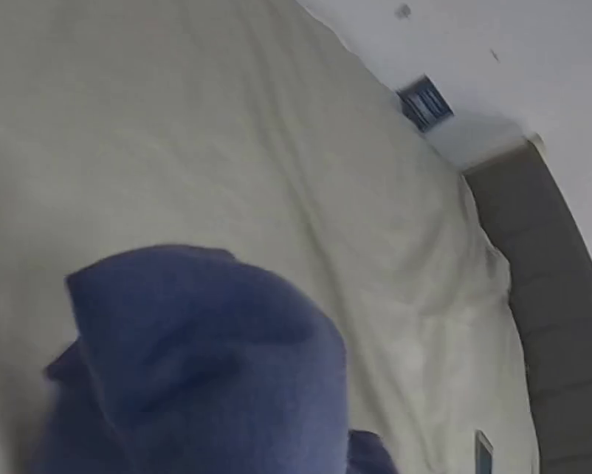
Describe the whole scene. A tilted view shows what looks like a bed with a pale, wrinkled sheet and a blue piece of cloth in the foreground. A dark panel resembling a headboard runs along the right side, next to a white area at the top right. A small dark rectangular object sits just past the edge of the sheet, and another small flat object is near the bottom right.
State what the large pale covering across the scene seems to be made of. It seems to be made of soft woven fabric, like a bed sheet.
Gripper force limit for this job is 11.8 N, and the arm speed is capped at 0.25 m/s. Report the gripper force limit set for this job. The gripper force limit is 11.8 N.
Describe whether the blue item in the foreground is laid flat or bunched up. The blue item is bunched up rather than laid flat.
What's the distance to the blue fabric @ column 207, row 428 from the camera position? about 7.4 cm
